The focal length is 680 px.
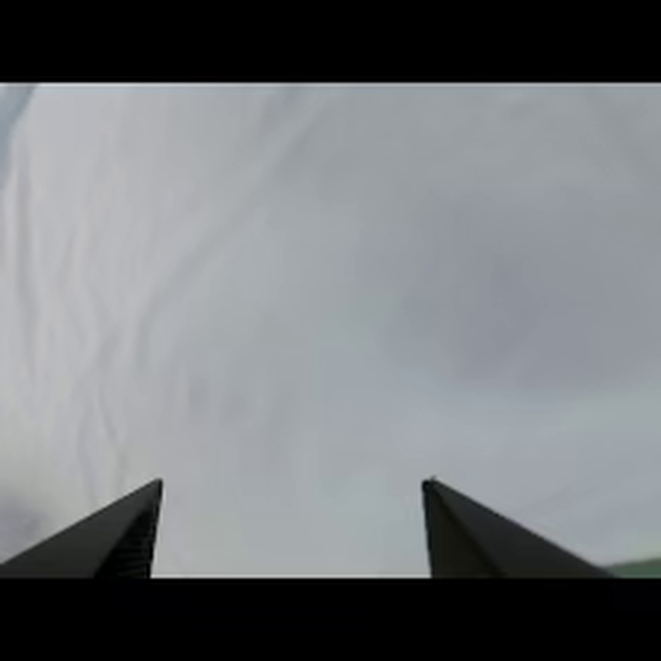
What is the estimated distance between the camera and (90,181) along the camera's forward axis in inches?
14.64

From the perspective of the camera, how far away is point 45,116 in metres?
0.386

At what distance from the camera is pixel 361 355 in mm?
265

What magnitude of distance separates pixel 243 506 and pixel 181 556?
0.083 m

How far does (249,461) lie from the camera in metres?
0.334

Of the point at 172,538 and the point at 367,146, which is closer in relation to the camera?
the point at 367,146

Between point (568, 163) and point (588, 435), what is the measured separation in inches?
3.18

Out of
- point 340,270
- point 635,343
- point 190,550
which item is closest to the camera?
point 635,343

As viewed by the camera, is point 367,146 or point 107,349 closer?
point 367,146

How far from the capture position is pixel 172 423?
375mm

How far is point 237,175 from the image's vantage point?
11.39 inches

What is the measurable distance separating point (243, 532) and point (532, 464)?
175mm

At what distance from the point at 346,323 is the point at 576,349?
0.090 meters

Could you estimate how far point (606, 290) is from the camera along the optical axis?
0.633 ft

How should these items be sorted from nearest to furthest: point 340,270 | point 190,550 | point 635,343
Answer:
point 635,343
point 340,270
point 190,550

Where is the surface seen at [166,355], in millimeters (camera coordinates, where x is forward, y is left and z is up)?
(362, 64, 6)

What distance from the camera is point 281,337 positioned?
0.295 meters

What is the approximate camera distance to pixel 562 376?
0.683 ft

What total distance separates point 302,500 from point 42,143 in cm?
25.8

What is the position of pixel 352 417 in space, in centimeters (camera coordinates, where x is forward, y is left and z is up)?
(27.7, -2.7, -2.1)

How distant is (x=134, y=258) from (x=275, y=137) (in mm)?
124

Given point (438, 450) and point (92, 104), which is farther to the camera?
point (92, 104)

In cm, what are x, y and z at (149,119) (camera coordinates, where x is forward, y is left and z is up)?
(32.2, 6.6, 11.8)
